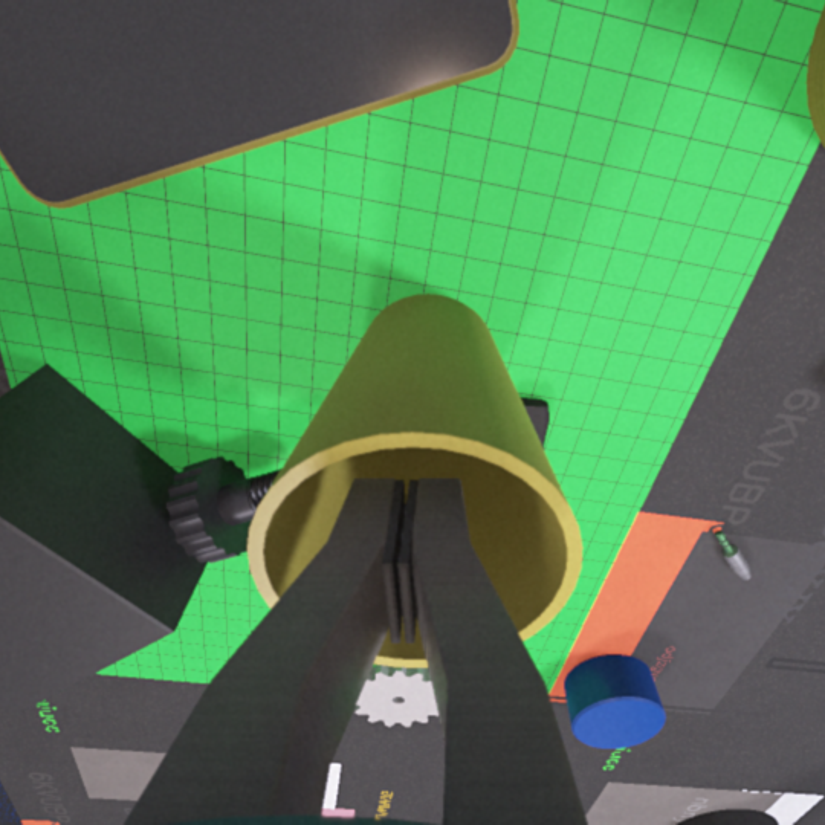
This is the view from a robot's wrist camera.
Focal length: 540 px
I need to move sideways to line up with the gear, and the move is 2.3cm left.
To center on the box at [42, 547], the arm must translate left.
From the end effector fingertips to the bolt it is 10.7cm.
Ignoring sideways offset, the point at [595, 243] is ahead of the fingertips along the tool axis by 8.7cm.
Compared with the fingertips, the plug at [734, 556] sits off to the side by 13.5cm right.
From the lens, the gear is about 29.4cm away.
